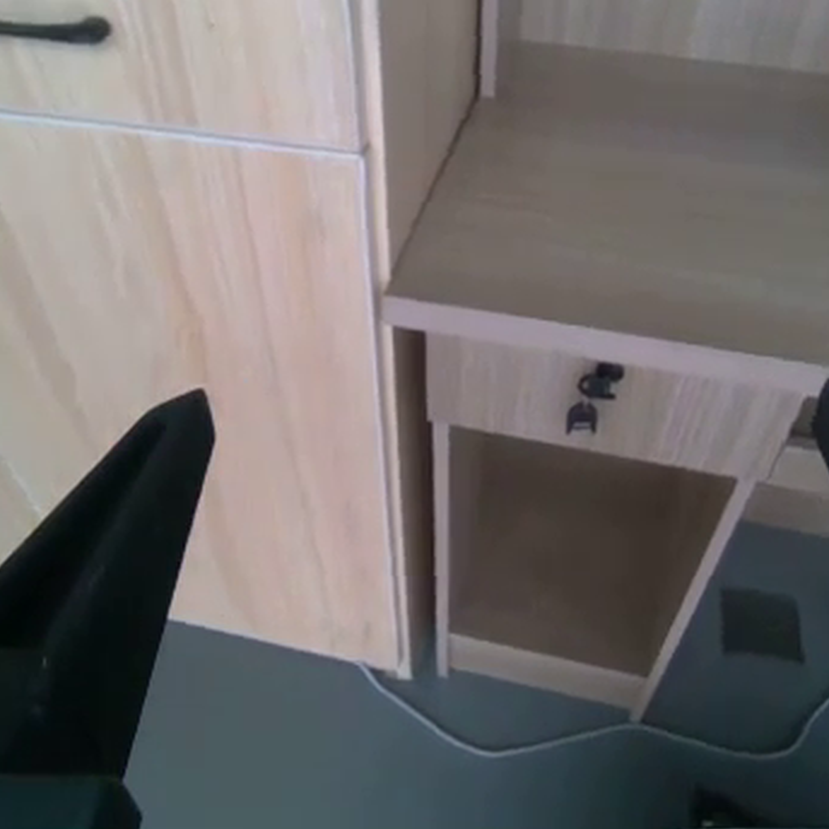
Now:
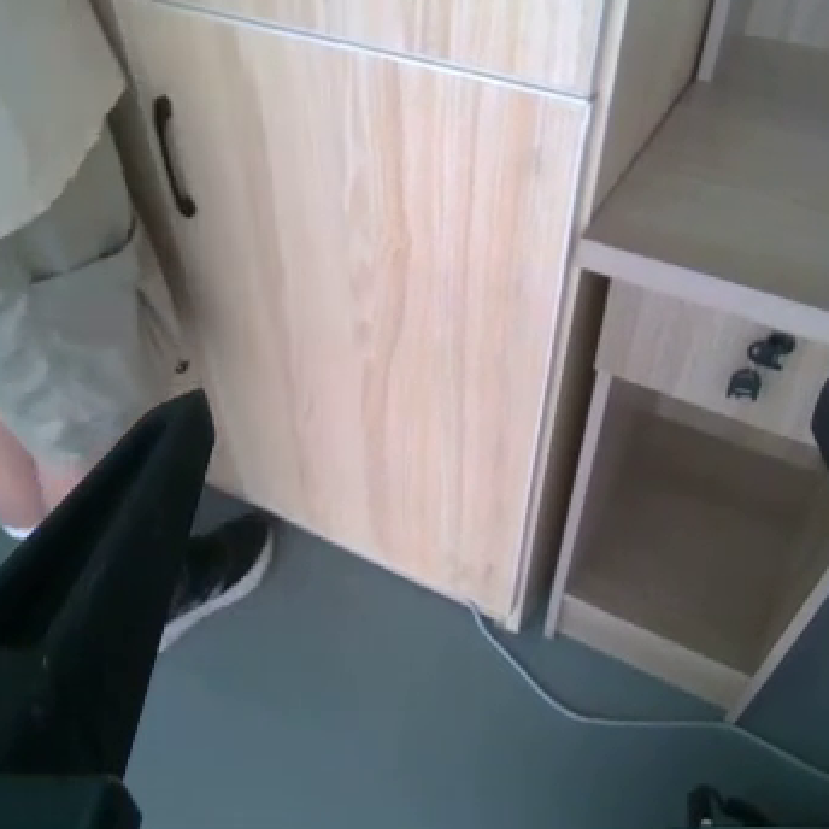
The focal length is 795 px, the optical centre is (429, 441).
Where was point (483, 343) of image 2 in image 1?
[306, 413]
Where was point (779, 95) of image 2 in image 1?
[564, 103]
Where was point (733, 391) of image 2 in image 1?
[572, 426]
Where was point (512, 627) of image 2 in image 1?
[404, 675]
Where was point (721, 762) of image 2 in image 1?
[633, 766]
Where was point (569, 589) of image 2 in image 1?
[453, 629]
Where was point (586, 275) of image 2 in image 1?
[399, 332]
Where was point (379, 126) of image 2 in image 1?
[137, 206]
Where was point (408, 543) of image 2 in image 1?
[277, 617]
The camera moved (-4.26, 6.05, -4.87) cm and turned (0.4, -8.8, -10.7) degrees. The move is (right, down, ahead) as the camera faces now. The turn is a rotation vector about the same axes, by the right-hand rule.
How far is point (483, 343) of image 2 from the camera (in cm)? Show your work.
Same point in image 1: (306, 413)
Lens distortion: small
With the camera's turn undone = (306, 413) rotated by (-0.4, 8.8, 10.7) degrees = (435, 408)
Parallax in y = 408 - 343 = 65 px
Pixels from centre = 408 - 441 = -33 px
Depth = (focal length × move down - pixels from centre × move ahead) / parallax = (795 × 6.05 - (-33) × (-4.87)) / 65 = (4809.75 - 160.71) / 65 = 4649.04 / 65 = 71.5 cm
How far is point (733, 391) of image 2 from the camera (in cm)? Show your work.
Same point in image 1: (572, 426)
Lens distortion: small
With the camera's turn undone = (572, 426) rotated by (-0.4, 8.8, 10.7) degrees = (702, 471)
Parallax in y = 471 - 391 = 80 px
Pixels from centre = 471 - 441 = 30 px
Depth = (focal length × move down - pixels from centre × move ahead) / parallax = (795 × 6.05 - 30 × (-4.87)) / 80 = (4809.75 - (-146.1)) / 80 = 4955.85 / 80 = 61.9 cm
